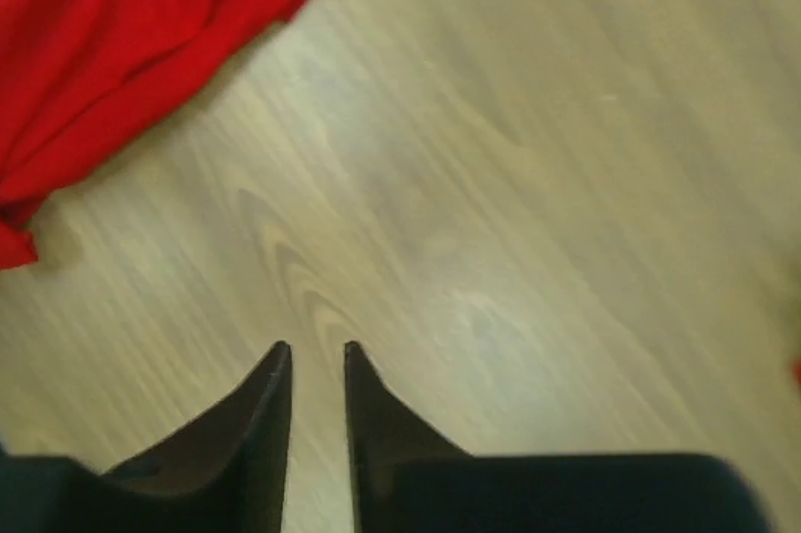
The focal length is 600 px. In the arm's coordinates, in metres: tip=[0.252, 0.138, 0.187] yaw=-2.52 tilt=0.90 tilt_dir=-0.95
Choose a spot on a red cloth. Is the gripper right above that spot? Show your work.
Red cloth: pixel (43, 31)
Going straight down, the gripper lands at: (329, 322)
Offset right in the picture ≈ -0.139 m
Offset up in the picture ≈ 0.146 m
Picture right, in the arm's axes = (cos(yaw), sin(yaw)) = (cos(-2.52), sin(-2.52)) = (-0.813, -0.582)
Picture up, in the arm's axes = (-sin(yaw), cos(yaw)) = (0.582, -0.813)
Move = offset right · picture right + offset up · picture up = -0.139 · (-0.813, -0.582) + 0.146 · (0.582, -0.813) = (0.198, -0.038) m
Target = tip + move = (0.252, 0.138) + (0.198, -0.038) = (0.450, 0.100) m
Distance to move = √(0.198² + (-0.038)²) = 0.202 m
Lined up (within 0.02 m)? 0.202 ≥ 0.02, so no
